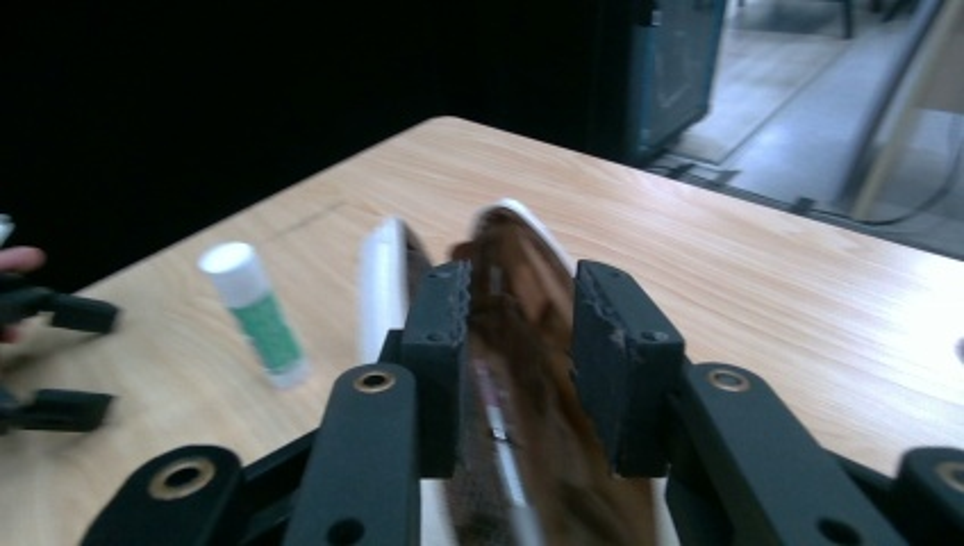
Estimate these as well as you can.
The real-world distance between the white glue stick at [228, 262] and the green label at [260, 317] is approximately 36 millimeters.
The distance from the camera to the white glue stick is 252 millimeters.
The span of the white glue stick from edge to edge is 23 millimeters.
